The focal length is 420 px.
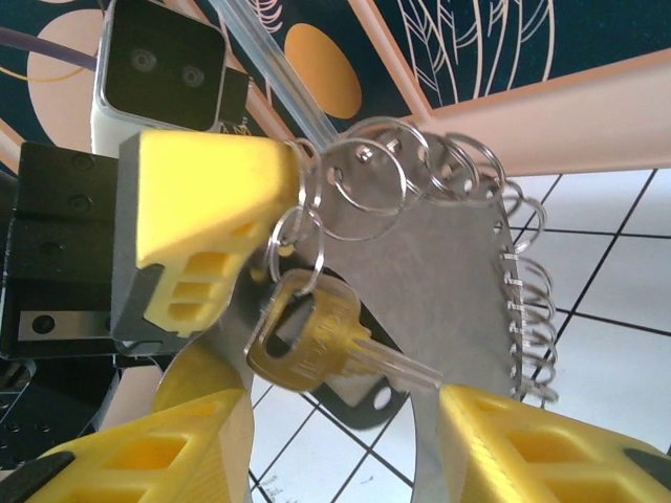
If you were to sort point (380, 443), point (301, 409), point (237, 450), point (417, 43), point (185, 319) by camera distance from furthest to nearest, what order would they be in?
point (417, 43), point (301, 409), point (380, 443), point (185, 319), point (237, 450)

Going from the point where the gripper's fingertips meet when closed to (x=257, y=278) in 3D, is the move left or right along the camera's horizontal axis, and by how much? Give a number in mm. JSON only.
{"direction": "left", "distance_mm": 22}

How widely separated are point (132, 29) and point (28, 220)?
0.246 feet

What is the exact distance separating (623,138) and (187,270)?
0.522 meters

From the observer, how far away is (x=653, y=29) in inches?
14.61

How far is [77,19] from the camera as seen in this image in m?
0.613

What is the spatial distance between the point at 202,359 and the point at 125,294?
0.031 m

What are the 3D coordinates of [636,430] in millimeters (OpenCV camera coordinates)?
(203, 118, 276)

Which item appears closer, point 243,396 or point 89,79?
point 243,396

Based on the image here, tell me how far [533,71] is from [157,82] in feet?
1.494

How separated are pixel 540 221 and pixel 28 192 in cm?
47.8

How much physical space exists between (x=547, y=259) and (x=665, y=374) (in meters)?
0.162

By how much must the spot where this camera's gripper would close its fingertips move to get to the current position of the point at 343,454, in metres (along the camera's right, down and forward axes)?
(0.006, 0.160, 0.310)

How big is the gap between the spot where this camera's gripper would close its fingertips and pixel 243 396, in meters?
0.023

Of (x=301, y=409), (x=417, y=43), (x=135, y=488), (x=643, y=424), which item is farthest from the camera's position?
(x=417, y=43)

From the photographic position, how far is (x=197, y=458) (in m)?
0.063

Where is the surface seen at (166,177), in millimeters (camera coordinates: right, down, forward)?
(-38, -18, 93)

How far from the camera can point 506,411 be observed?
2.97 inches

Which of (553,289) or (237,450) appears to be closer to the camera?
(237,450)

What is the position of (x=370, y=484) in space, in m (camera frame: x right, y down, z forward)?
(0.031, 0.201, 0.362)

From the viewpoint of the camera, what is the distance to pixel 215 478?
7.0cm

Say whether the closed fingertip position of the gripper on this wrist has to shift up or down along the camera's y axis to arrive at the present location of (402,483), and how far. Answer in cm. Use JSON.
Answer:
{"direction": "down", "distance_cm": 15.7}

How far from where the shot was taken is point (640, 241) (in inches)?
14.90

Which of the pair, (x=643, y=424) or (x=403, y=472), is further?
(x=403, y=472)

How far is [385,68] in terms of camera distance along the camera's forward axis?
61.8 centimetres

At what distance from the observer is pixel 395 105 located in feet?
2.171

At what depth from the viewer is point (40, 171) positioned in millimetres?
129
